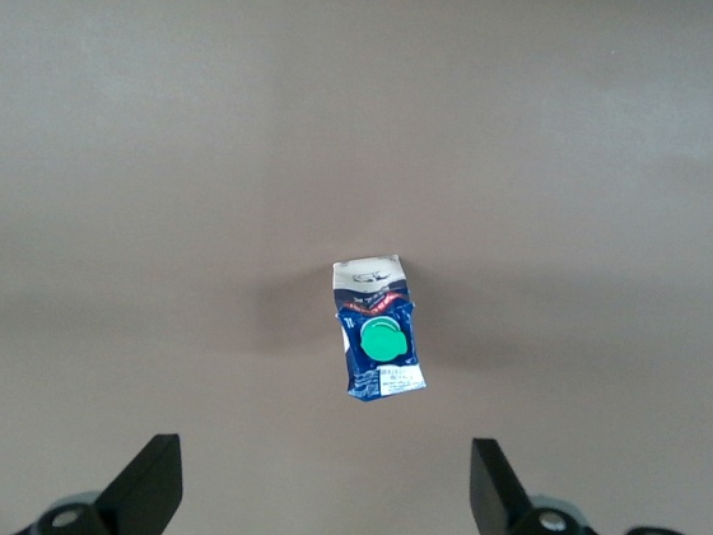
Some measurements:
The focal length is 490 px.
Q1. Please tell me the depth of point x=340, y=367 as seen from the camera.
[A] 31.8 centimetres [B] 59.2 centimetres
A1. [B]

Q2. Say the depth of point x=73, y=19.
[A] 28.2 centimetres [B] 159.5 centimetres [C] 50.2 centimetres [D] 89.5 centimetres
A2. [C]

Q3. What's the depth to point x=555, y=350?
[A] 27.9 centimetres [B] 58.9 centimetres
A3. [B]

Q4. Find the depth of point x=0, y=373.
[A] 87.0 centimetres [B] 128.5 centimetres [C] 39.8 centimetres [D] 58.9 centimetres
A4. [D]

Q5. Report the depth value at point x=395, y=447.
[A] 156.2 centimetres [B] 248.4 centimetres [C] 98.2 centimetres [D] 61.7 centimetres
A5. [D]

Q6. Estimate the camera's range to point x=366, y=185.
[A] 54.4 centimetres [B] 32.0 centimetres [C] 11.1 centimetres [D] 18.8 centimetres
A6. [A]

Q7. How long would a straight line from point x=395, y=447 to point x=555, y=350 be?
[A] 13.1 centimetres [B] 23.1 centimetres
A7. [B]

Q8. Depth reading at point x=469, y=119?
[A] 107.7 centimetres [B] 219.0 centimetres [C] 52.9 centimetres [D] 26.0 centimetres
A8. [C]

